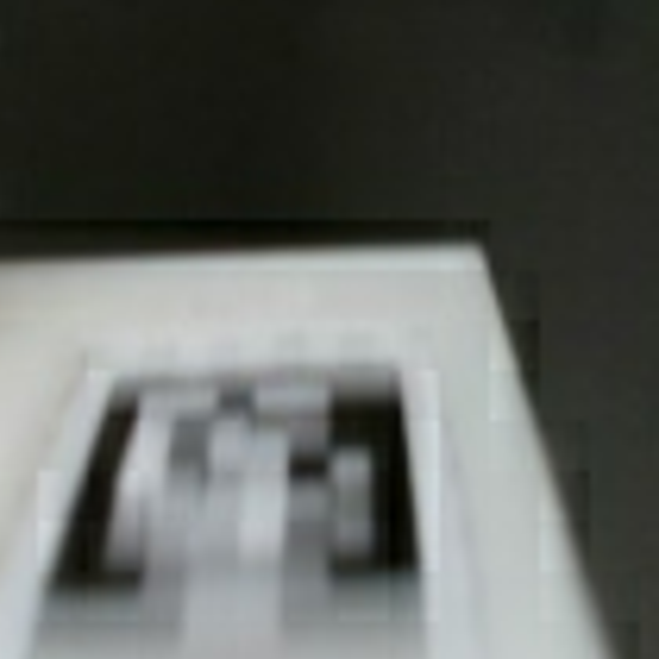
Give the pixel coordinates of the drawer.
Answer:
[235,574]

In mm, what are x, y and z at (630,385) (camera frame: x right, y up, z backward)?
(42, -4, -136)

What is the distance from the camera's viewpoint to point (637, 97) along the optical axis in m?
0.129

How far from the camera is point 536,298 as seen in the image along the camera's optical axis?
0.134m

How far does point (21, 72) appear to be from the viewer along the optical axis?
0.422ft

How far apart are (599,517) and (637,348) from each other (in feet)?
0.049

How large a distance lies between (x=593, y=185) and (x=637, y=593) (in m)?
0.035

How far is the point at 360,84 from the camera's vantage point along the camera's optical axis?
0.422 feet

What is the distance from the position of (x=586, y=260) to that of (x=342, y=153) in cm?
3.4

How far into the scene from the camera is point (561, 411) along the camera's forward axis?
0.137 m

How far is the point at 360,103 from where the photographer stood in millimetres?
129

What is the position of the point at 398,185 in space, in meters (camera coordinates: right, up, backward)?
(0.009, 0.011, -0.131)

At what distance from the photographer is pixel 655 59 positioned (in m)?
0.128

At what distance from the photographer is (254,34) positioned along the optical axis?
5.02 inches

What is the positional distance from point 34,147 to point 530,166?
2.57 inches
